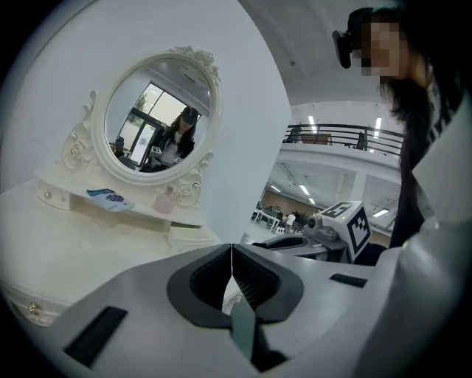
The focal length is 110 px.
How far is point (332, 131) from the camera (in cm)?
242.7
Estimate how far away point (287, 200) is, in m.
5.305
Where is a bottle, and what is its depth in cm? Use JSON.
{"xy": [164, 202], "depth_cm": 39.3}
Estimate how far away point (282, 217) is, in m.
5.402
